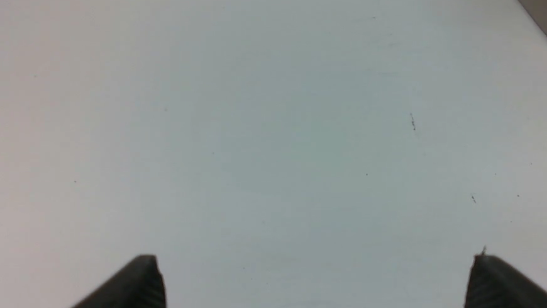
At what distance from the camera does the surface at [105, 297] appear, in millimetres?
roughly 97 mm
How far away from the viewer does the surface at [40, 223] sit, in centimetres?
roughly 32.2 cm
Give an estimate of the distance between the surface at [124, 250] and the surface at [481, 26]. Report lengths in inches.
roughly 12.1 in
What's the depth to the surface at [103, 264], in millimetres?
roughly 297 mm
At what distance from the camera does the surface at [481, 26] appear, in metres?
roughly 0.429 m
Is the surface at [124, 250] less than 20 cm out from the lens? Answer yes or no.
no
